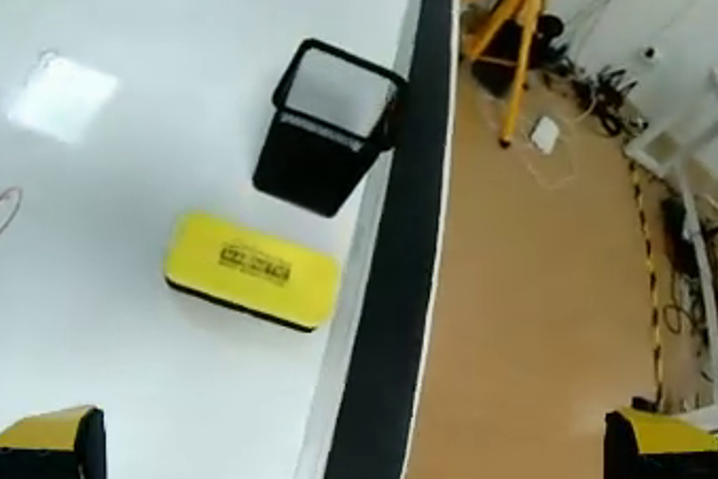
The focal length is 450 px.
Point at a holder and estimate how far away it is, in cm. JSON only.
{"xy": [327, 128], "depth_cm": 26.1}
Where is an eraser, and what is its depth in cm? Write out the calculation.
Pixel: (253, 270)
Edge pixels: (168, 242), (336, 301)
Apparent size = √((336 − 168)² + (301 − 242)²) = 178 px
Real size ≈ 11.4 cm
Distance = focal length × real size ÷ apparent size = 450 × 11.4 ÷ 178 = 28.8 cm
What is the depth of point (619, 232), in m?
1.818
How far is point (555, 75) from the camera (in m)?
2.264
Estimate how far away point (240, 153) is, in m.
0.346
